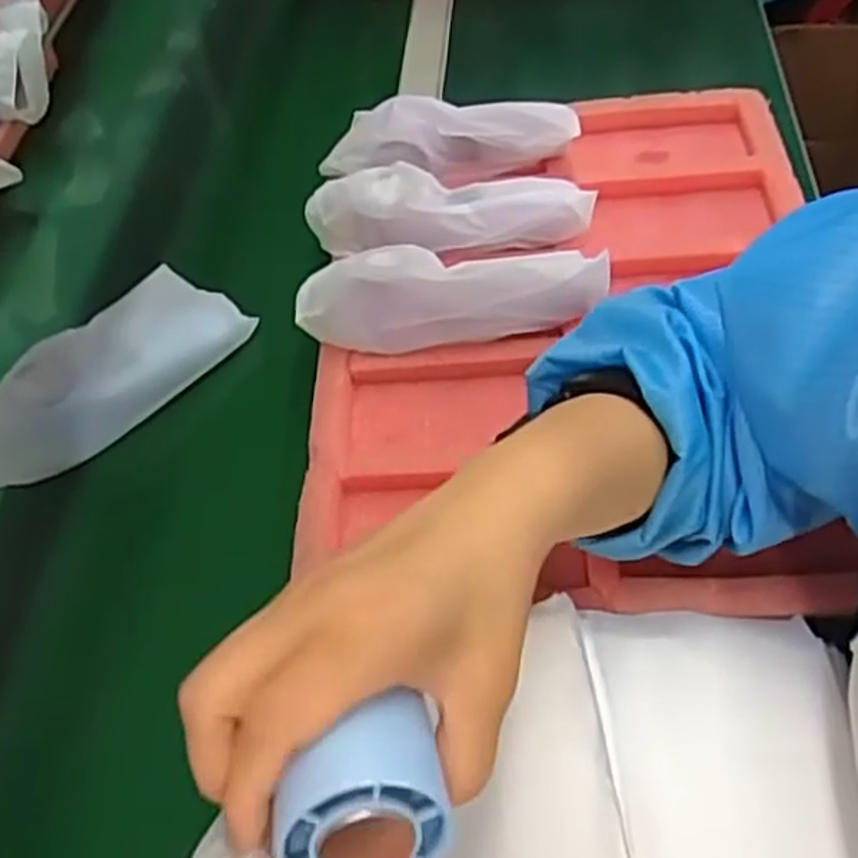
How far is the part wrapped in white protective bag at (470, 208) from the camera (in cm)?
63.0
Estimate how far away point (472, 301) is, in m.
0.542
